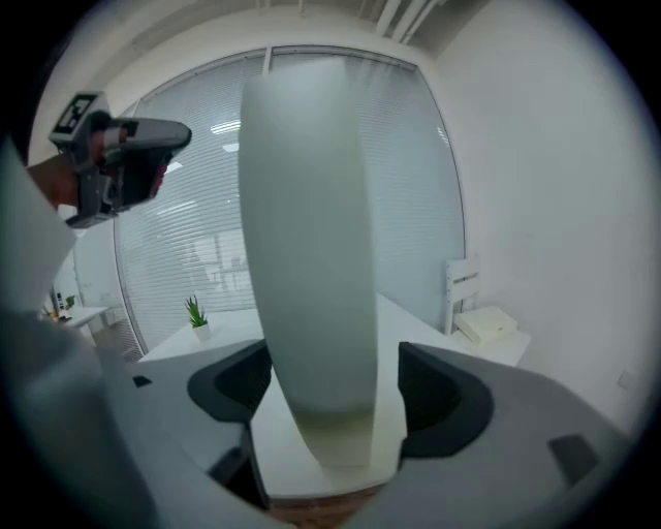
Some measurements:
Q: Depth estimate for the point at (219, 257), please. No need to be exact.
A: 25 inches
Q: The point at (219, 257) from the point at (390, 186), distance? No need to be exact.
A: 38 inches
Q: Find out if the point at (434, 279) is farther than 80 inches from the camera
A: No
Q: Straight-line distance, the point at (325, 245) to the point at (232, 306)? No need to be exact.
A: 32 inches
